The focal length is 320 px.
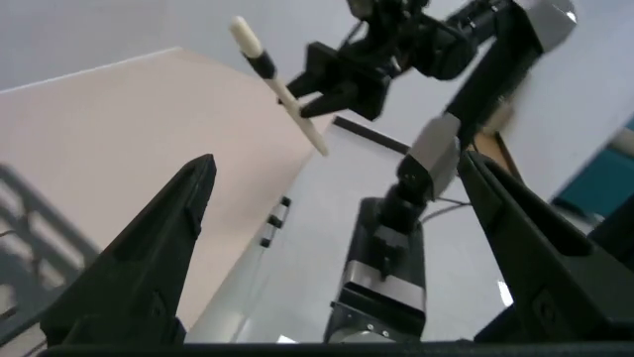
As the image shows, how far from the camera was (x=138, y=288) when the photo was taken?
7.2 cm

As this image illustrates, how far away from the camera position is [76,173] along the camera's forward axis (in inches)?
20.64

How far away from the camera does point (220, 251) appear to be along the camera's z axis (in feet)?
1.61

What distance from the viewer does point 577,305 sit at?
0.07 meters

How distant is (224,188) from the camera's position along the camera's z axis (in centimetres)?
60.8

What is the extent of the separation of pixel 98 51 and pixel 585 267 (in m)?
1.04

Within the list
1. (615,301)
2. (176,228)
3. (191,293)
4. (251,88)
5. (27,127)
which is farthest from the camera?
(251,88)

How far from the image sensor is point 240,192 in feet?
2.02

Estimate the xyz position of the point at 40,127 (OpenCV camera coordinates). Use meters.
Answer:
(-0.503, -0.101, 0.584)

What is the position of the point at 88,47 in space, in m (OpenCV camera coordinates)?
(-0.563, -0.336, 0.793)

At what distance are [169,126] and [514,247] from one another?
74.9cm

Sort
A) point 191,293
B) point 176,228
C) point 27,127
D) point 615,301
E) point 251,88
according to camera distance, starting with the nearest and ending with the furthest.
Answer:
1. point 615,301
2. point 176,228
3. point 191,293
4. point 27,127
5. point 251,88

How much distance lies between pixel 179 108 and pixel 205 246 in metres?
0.45

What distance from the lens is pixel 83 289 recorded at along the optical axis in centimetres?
7.1

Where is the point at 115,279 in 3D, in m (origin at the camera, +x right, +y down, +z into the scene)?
(-0.046, 0.022, 0.073)

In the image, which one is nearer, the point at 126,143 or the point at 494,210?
the point at 494,210

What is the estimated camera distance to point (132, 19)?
89.9cm

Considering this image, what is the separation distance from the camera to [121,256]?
0.08 m

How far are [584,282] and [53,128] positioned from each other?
0.76 m

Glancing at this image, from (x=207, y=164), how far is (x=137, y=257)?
46 millimetres

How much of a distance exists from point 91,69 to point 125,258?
95.4 centimetres

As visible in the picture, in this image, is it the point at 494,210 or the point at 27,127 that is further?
the point at 27,127
